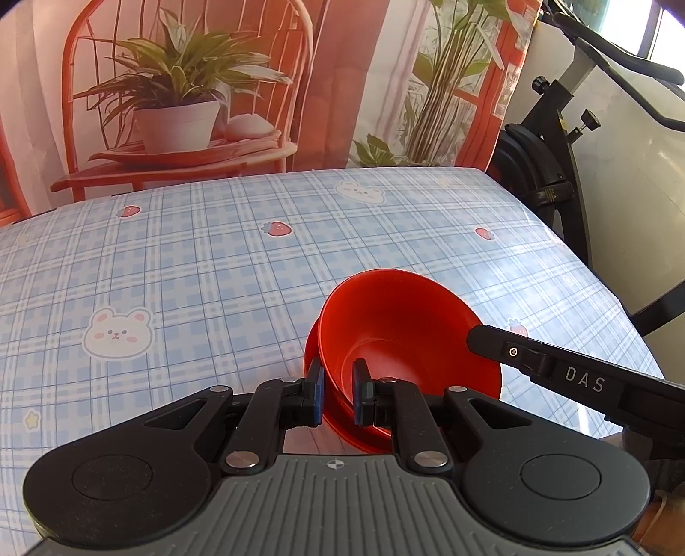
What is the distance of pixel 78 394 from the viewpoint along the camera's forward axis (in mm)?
166

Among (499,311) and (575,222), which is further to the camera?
(575,222)

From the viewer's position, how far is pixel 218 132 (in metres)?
0.453

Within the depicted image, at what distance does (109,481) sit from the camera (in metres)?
0.041

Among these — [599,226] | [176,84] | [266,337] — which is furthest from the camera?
[599,226]

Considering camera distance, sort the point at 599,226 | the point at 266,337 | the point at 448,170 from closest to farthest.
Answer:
1. the point at 266,337
2. the point at 448,170
3. the point at 599,226

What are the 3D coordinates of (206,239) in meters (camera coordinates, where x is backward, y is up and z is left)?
(-0.293, 0.047, 0.129)

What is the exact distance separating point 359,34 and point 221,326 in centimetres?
49.4

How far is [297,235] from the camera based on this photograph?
12.52 inches

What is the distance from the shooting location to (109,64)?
281 millimetres

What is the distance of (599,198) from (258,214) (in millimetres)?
1033

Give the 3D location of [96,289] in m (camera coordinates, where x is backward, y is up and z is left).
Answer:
(-0.228, -0.003, 0.219)

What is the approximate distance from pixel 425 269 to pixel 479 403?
245 millimetres

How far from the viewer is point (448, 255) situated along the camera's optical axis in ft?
1.105

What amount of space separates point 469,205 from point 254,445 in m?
0.454

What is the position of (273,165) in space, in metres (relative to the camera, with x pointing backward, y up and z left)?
(-0.549, 0.224, 0.115)

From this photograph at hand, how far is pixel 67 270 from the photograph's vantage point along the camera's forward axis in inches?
9.15

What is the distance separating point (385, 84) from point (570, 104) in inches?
22.00

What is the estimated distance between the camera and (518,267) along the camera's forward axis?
1.150ft

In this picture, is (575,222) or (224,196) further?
(575,222)

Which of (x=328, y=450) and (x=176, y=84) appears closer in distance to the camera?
(x=328, y=450)

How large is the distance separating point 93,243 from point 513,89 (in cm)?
85.9

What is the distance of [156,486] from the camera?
0.044 m
